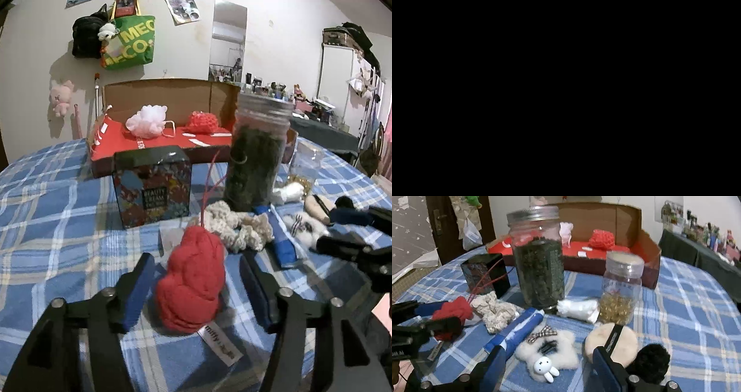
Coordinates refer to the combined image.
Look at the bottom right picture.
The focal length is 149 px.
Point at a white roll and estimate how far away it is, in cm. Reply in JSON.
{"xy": [578, 307], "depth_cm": 16.1}
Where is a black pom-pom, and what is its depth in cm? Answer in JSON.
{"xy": [652, 362], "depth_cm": 9.2}
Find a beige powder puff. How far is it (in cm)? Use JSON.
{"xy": [611, 344], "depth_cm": 12.7}
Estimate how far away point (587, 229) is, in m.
0.417
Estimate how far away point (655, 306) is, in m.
0.173
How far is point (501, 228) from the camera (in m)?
1.555
